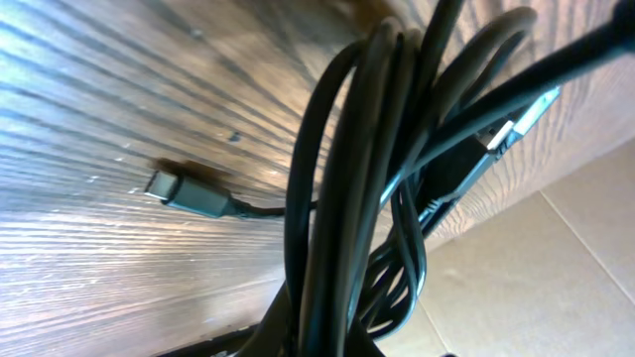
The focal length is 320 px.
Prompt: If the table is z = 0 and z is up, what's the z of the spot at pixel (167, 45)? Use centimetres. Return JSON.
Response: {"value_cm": 0.0}

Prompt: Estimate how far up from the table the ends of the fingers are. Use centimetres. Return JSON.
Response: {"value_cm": 4.8}

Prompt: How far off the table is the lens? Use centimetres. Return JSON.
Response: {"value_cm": 6.0}

